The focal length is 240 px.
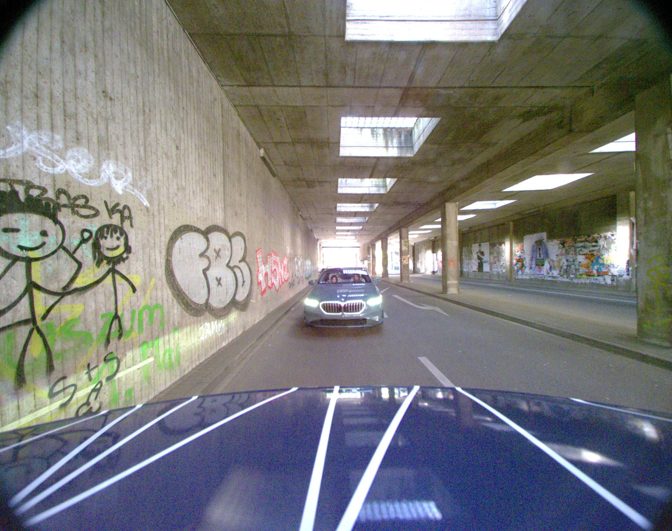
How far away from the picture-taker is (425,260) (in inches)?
1377

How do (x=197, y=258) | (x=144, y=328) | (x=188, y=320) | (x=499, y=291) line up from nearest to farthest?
(x=144, y=328) < (x=188, y=320) < (x=197, y=258) < (x=499, y=291)

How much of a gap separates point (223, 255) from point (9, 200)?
2.93 meters

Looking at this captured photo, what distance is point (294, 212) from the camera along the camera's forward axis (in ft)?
42.0

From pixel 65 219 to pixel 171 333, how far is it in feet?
5.51

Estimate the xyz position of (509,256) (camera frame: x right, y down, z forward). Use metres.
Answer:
(13.00, -0.86, 17.81)

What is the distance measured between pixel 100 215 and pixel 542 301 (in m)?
12.8

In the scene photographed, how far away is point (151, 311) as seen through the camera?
2.74 metres

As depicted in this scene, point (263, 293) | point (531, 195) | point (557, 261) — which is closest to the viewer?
point (263, 293)

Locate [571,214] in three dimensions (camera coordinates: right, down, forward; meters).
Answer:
(13.16, -3.04, 13.27)

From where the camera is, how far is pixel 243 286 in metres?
5.46

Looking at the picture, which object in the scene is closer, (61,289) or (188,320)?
(61,289)

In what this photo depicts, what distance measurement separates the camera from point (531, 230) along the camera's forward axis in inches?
627

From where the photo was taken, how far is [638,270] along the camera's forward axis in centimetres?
385

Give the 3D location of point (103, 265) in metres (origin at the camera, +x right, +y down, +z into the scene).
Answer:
(-2.18, -0.02, 2.20)

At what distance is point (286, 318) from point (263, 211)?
11.4 ft

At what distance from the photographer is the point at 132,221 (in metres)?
2.52

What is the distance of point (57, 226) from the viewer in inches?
71.7

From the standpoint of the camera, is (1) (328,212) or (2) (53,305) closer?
(2) (53,305)

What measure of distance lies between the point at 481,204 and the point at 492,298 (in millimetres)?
7162

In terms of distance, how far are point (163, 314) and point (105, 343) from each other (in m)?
0.73

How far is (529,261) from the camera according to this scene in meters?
16.3

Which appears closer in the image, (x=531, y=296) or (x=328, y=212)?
(x=531, y=296)
